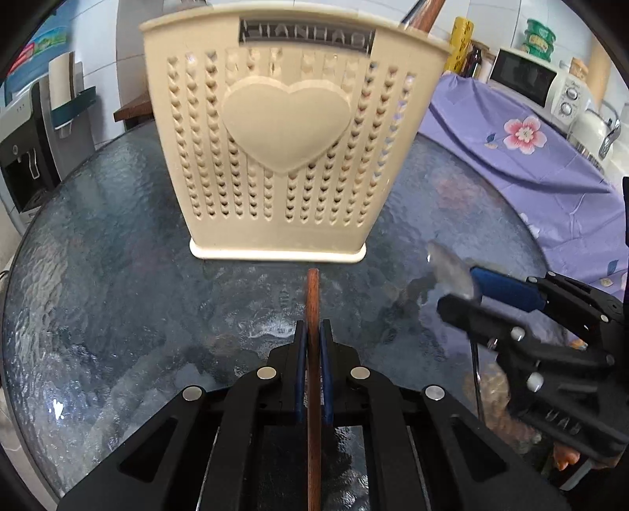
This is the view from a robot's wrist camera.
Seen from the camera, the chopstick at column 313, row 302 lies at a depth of 13.6 cm.
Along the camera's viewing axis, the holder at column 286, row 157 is 10.9 cm out.
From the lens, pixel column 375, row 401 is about 6.6 cm away.
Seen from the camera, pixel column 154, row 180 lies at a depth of 22.2 cm.
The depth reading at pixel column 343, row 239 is 16.4 cm.
